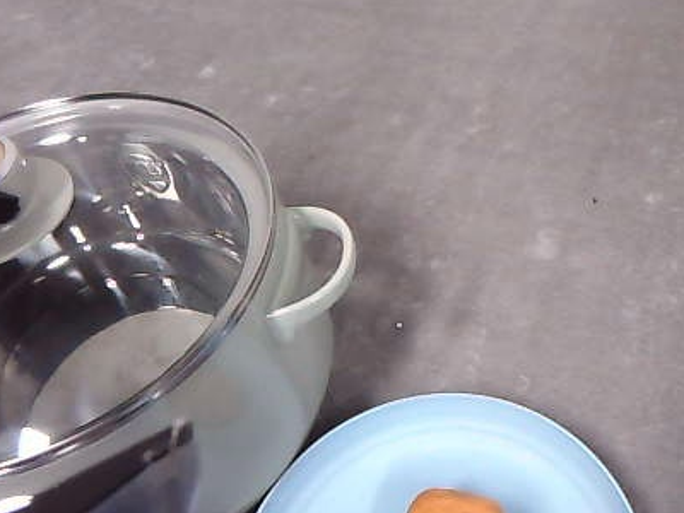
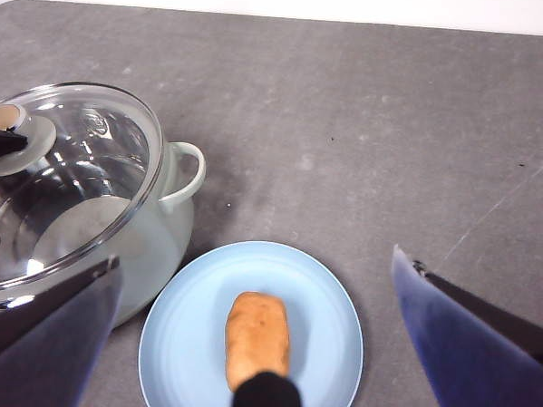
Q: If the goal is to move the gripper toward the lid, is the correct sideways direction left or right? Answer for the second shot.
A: left
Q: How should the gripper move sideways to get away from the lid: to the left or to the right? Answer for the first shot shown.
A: right
